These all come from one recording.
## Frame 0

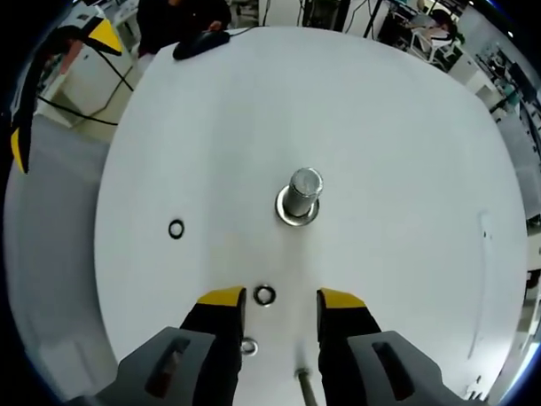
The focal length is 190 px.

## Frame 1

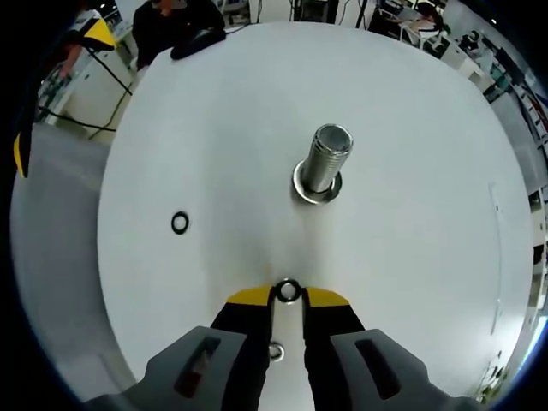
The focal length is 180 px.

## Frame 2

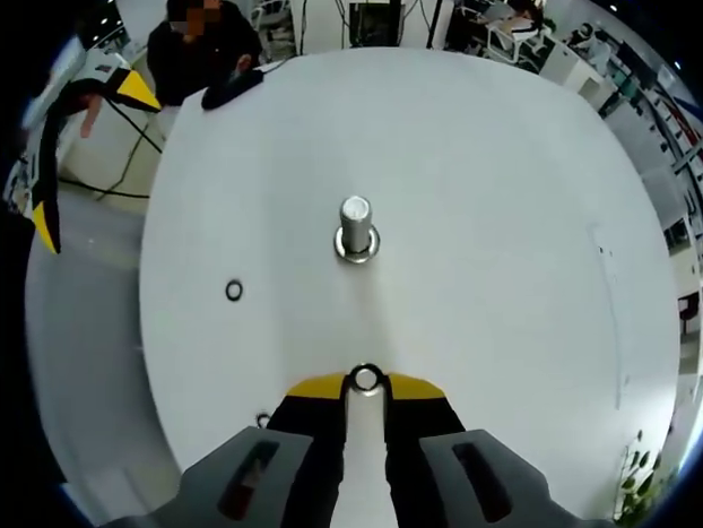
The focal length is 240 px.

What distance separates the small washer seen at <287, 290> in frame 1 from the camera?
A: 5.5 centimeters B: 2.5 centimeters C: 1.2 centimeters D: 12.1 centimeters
D
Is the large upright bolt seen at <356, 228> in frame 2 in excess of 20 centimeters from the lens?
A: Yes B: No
B
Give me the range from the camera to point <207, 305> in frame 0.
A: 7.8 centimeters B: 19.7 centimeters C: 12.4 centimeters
A
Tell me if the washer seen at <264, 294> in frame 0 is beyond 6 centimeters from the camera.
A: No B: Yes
B
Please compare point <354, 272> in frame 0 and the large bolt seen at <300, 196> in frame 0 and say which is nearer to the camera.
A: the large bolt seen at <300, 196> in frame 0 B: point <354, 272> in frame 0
A
